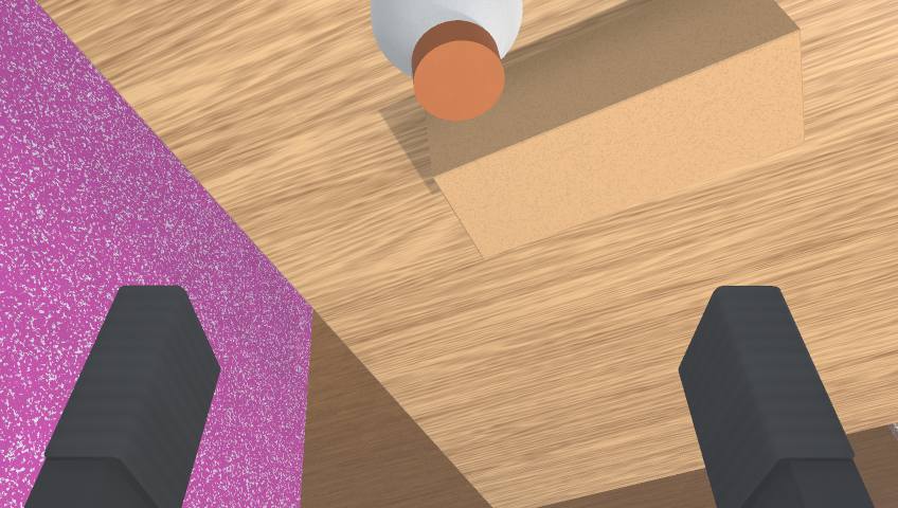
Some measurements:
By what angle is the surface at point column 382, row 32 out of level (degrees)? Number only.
62
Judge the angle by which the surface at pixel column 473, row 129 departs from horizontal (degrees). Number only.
90
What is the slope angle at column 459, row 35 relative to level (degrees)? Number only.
89
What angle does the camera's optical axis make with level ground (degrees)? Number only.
43
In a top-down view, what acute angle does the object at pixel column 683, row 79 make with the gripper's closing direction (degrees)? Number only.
24
